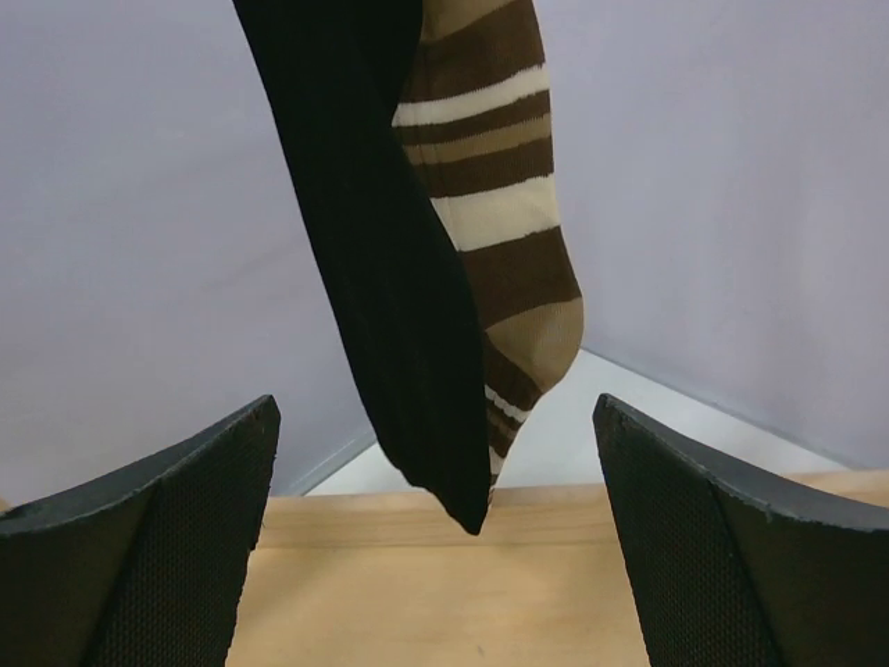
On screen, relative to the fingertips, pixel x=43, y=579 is lower.
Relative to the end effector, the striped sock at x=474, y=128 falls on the right.
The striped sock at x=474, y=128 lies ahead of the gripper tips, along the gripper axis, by 11.0 centimeters.
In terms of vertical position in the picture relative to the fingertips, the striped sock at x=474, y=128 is further up.
